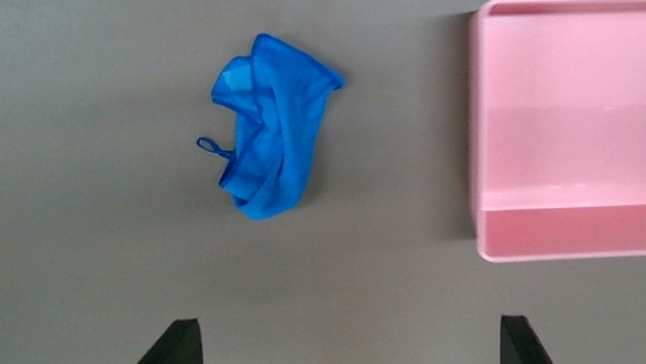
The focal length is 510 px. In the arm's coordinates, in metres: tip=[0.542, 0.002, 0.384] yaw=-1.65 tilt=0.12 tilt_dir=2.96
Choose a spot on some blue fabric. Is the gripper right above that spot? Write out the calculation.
Blue fabric: pixel (275, 88)
Going straight down, the gripper lands at: (375, 114)
Offset right in the picture ≈ -0.099 m
Offset up in the picture ≈ 0.033 m
Picture right, in the arm's axes = (cos(yaw), sin(yaw)) = (cos(-1.65), sin(-1.65)) = (-0.079, -0.997)
Picture up, in the arm's axes = (-sin(yaw), cos(yaw)) = (0.997, -0.079)
Move = offset right * picture right + offset up * picture up = -0.099 * (-0.079, -0.997) + 0.033 * (0.997, -0.079) = (0.041, 0.096) m
Target = tip + move = (0.542, 0.002) + (0.041, 0.096) = (0.583, 0.098) m
Distance to move = sqrt(0.041^2 + 0.096^2) = 0.104 m
Lined up (within 0.02 m)? 0.104 >= 0.02, so no
